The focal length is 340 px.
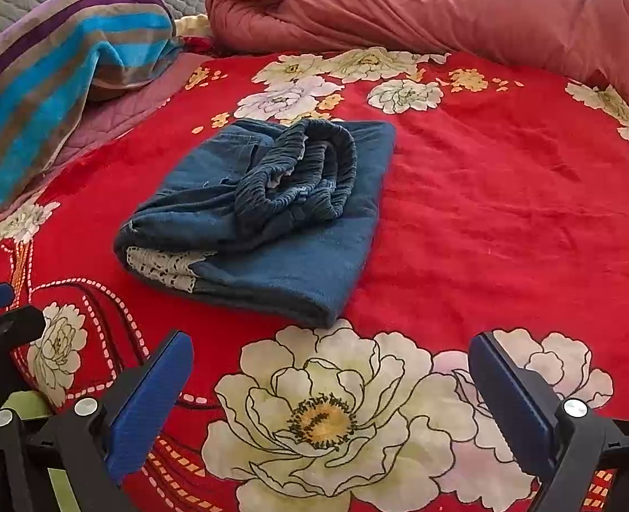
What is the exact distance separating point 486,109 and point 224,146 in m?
0.32

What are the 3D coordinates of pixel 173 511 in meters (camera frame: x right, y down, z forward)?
(-0.077, 0.137, 0.134)

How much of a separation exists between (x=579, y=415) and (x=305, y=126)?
0.25 metres

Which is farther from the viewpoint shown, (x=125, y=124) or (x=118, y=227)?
(x=125, y=124)

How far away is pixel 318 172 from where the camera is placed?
24.9 cm

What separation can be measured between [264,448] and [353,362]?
0.213ft

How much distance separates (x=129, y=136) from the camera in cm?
47.3

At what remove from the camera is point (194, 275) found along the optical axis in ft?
0.71

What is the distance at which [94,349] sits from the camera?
20.8 centimetres

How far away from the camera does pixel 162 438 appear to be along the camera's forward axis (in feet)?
0.53

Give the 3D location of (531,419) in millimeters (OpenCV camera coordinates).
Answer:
(53, 41, 65)

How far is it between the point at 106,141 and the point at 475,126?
0.65 m

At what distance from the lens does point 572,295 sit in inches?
6.75

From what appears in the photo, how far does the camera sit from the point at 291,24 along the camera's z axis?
0.65 meters

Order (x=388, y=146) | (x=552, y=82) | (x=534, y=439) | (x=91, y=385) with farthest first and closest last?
(x=552, y=82) > (x=388, y=146) > (x=91, y=385) > (x=534, y=439)

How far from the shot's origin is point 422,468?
4.98 inches

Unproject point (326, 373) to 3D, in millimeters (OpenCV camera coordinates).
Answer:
(6, 61, 171)

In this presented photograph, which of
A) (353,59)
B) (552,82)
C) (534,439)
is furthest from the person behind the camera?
(353,59)

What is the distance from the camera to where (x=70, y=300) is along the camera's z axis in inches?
9.70

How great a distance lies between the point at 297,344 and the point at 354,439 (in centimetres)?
6.4

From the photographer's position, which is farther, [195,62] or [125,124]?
[195,62]

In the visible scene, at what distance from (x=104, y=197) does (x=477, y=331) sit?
42.6 centimetres

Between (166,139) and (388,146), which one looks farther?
(166,139)
